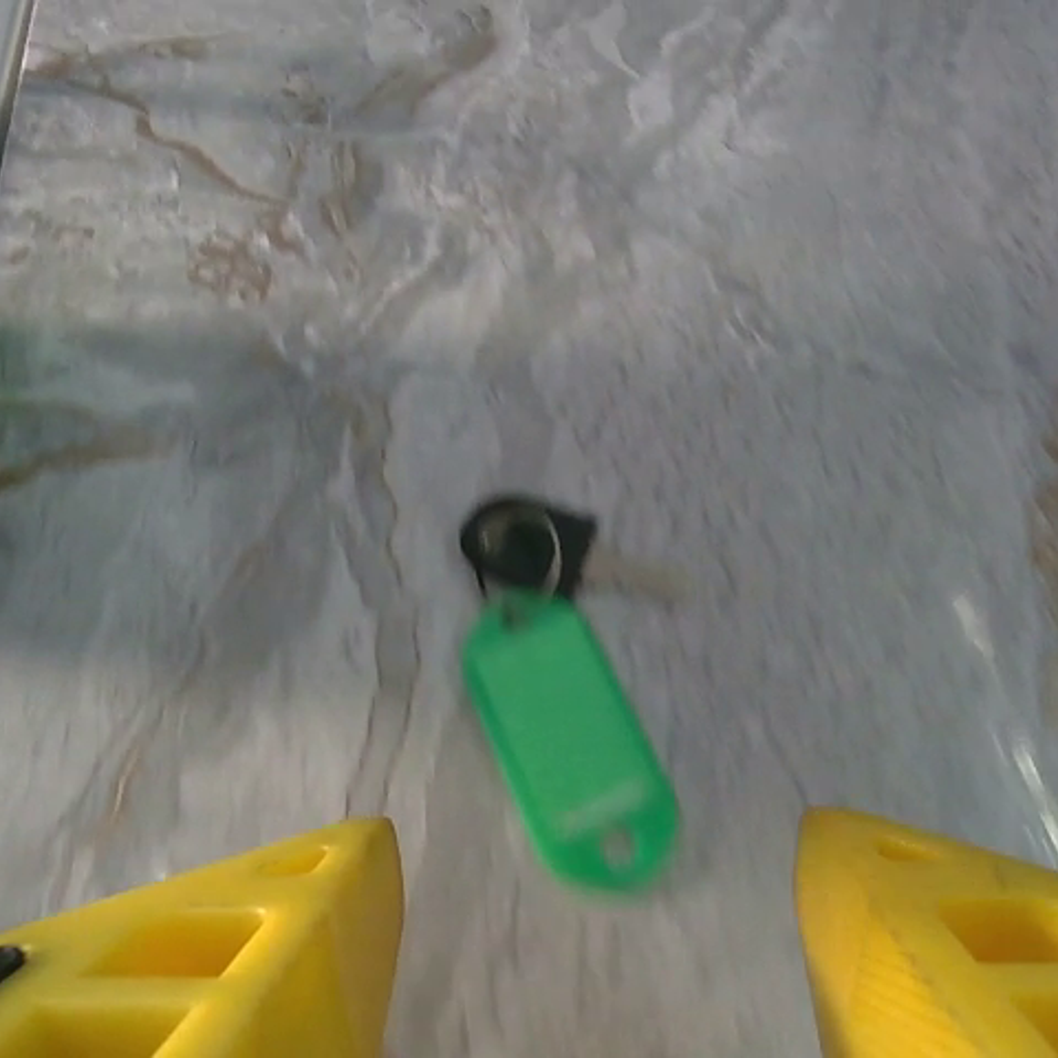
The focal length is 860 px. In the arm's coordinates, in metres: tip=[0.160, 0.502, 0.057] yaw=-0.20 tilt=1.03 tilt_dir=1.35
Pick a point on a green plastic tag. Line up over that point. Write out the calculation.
Green plastic tag: pixel (565, 739)
Going straight down, the gripper lands at: (589, 914)
Offset right in the picture ≈ -0.004 m
Offset up in the picture ≈ 0.024 m
Picture right, in the arm's axes = (cos(yaw), sin(yaw)) = (cos(-0.20), sin(-0.20)) = (0.980, -0.199)
Picture up, in the arm's axes = (-sin(yaw), cos(yaw)) = (0.199, 0.980)
Move = offset right * picture right + offset up * picture up = -0.004 * (0.980, -0.199) + 0.024 * (0.199, 0.980) = (0.001, 0.024) m
New position = tip + move = (0.160, 0.502) + (0.001, 0.024) = (0.161, 0.526) m
Length of the move = sqrt(0.001^2 + 0.024^2) = 0.024 m
Lined up before the move (within 0.02 m)? 0.024 >= 0.02, so no
